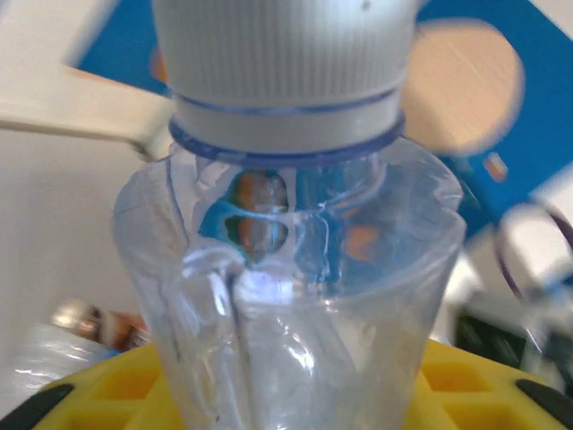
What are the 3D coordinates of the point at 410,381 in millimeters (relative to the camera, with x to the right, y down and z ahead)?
(23, 31, 64)

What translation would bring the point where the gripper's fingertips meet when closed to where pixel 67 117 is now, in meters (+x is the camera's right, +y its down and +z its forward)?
(-0.414, -0.217, 0.563)

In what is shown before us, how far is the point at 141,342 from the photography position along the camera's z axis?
1.402 ft

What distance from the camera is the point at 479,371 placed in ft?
0.219

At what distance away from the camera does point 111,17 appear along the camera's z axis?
21.99 inches

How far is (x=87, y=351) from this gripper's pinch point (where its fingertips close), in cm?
42.9

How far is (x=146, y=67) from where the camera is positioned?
2.279 ft

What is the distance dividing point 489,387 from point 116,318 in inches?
17.88

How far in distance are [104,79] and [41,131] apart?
147 mm

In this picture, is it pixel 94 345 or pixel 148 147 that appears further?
pixel 148 147

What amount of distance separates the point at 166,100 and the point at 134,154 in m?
0.145

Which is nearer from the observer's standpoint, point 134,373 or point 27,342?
point 134,373

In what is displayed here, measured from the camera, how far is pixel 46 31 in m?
0.508

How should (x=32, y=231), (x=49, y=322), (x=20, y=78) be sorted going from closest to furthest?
(x=49, y=322), (x=32, y=231), (x=20, y=78)

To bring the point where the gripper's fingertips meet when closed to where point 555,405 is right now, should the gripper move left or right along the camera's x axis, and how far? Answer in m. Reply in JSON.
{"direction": "right", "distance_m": 0.041}

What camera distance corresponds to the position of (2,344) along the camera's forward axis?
0.363 metres

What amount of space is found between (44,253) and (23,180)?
137 millimetres

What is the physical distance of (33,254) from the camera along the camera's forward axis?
454mm

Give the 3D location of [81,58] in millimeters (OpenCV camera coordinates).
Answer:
(-342, -259, 580)

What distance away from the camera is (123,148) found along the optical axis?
2.542 ft

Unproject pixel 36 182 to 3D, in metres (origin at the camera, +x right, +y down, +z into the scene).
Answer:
(-0.387, -0.050, 0.537)

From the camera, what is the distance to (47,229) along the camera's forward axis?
0.495 meters

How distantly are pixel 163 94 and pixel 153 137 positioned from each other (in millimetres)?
117

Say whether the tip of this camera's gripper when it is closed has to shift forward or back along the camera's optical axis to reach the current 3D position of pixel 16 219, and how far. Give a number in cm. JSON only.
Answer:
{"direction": "forward", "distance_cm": 37.6}

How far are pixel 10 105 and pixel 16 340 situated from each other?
15.51 inches

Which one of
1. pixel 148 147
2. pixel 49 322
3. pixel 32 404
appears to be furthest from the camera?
pixel 148 147
